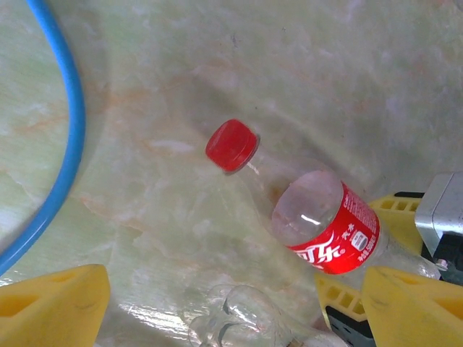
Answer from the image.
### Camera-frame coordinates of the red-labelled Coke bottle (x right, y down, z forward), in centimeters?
[5.3, 2.6, 18.3]

